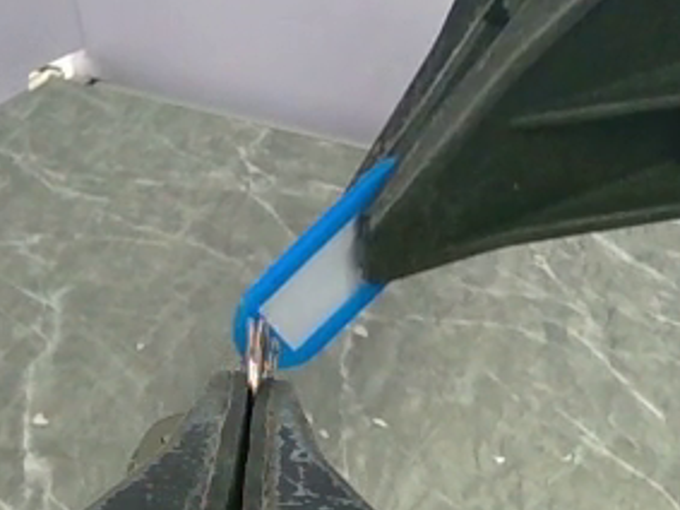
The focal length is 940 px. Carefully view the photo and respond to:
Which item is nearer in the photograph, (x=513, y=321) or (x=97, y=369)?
(x=97, y=369)

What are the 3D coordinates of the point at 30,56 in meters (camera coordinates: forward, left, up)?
(0.835, 0.278, 0.177)

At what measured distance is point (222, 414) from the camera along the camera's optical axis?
0.399 feet

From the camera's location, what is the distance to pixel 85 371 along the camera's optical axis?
0.542m

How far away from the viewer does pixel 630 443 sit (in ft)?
1.668

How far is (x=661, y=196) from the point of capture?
18.5cm

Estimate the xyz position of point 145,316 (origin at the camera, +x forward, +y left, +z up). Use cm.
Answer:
(58.3, 12.2, -3.9)

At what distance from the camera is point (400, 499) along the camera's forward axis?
1.562 feet

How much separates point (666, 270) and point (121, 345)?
35.6 centimetres

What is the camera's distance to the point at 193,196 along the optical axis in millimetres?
690

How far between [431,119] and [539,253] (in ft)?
1.604

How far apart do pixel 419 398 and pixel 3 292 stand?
10.91 inches

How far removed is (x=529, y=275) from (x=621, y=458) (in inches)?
6.13

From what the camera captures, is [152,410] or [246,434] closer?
[246,434]

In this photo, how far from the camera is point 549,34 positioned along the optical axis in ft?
0.523

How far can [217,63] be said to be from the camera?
834mm

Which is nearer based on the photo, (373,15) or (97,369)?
(97,369)

